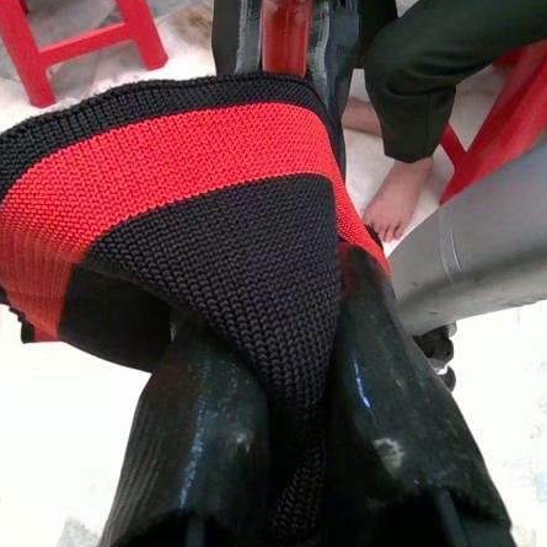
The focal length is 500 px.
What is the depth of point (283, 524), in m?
0.064
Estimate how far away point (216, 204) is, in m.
0.067
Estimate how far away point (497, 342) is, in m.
0.912
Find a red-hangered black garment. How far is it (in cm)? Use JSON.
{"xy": [127, 208], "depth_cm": 6.6}
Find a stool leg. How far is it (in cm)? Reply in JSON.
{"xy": [31, 64], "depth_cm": 96.1}
